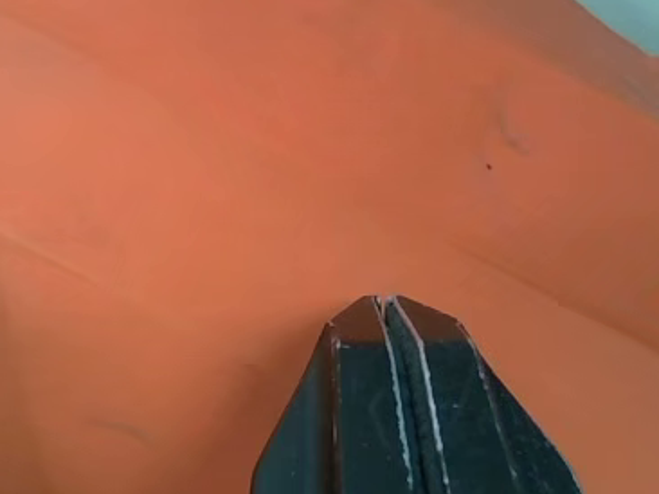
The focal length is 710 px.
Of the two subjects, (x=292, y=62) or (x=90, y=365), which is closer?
(x=90, y=365)

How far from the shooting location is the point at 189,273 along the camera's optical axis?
101 mm

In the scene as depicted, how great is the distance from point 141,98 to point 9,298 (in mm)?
40

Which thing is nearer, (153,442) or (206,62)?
(153,442)

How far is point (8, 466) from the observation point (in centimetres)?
7.9

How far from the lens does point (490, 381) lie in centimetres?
7.1

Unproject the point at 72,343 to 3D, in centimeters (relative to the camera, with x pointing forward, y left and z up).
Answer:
(9.0, 3.3, -1.2)

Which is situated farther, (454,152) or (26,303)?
(454,152)

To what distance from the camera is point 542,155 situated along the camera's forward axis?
12.6 centimetres

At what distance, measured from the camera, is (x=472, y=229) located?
12.2cm

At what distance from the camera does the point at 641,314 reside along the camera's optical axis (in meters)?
0.119

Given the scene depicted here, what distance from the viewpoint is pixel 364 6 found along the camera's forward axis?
0.420 feet

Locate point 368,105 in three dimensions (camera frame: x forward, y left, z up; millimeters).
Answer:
(122, -7, 24)

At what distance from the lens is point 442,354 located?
2.87 inches

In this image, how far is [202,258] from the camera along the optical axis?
0.102 metres

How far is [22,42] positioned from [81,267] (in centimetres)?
4.2

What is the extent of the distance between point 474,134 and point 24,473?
0.088m

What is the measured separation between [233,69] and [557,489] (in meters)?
0.086

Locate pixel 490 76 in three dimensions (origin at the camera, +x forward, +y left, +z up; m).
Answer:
(0.128, -0.029, 0.030)

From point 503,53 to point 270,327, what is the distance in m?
0.070

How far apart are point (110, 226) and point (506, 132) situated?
0.229 feet
